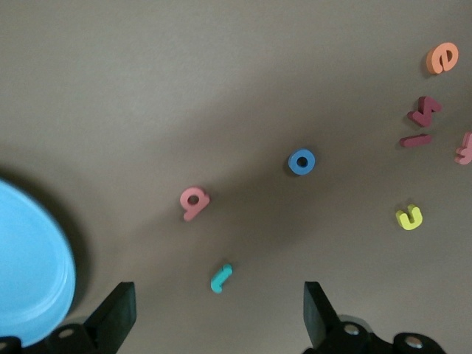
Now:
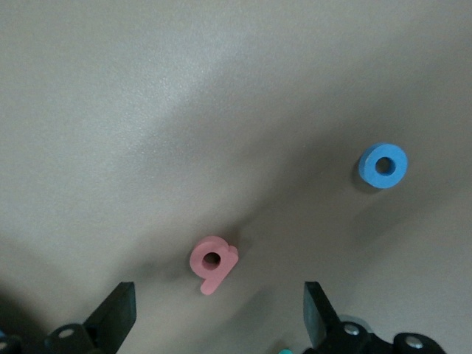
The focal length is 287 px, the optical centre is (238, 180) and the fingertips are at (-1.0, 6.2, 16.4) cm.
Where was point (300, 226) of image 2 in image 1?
[250, 189]
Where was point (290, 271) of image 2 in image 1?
[243, 217]
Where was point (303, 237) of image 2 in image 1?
[251, 196]
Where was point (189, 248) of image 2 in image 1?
[180, 190]
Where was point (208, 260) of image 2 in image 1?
[191, 199]
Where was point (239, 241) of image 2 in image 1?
[211, 191]
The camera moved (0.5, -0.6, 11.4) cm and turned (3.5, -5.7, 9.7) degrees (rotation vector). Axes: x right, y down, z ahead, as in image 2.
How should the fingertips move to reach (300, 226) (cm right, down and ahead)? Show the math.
In image 1: (250, 189)
Lens distortion: small
Corrected for the turn = (250, 189) rotated by (-3.5, 5.7, -9.7) degrees = (282, 202)
Parallax in y = 202 - 226 = -24 px
Pixels from centre = 202 - 180 = 22 px
Depth = (focal length * move down - pixels from centre * move ahead) / parallax = (287 * (-0.6) - 22 * 11.4) / (-24) = (-172.2 - 250.8) / (-24) = -423 / (-24) = 17.6 cm
Right of the camera = (x - centre x) * depth / focal length = (300 - 238) * 17.6 / 287 = 3.8 cm
Down from the camera = (y - centre y) * depth / focal length = (226 - 180) * 17.6 / 287 = 2.8 cm
From the fingertips = (right, down, depth) - fingertips = (3.8, 2.8, 17.6) - (-1.0, 6.2, 16.4) = (4.8, -3.4, 1.2) cm
Between the fingers? no
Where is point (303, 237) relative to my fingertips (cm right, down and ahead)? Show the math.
In image 1: (251, 196)
Lens distortion: small
Corrected for the turn = (251, 196) rotated by (-3.5, 5.7, -9.7) degrees = (284, 209)
Parallax in y = 209 - 237 = -28 px
Pixels from centre = 209 - 180 = 29 px
Depth = (focal length * move down - pixels from centre * move ahead) / parallax = (287 * (-0.6) - 29 * 11.4) / (-28) = (-172.2 - 330.6) / (-28) = -502.8 / (-28) = 18.0 cm
Right of the camera = (x - centre x) * depth / focal length = (303 - 238) * 18.0 / 287 = 4.1 cm
Down from the camera = (y - centre y) * depth / focal length = (237 - 180) * 18.0 / 287 = 3.6 cm
From the fingertips = (right, down, depth) - fingertips = (4.1, 3.6, 18.0) - (-1.0, 6.2, 16.4) = (5.1, -2.6, 1.6) cm
Between the fingers? no
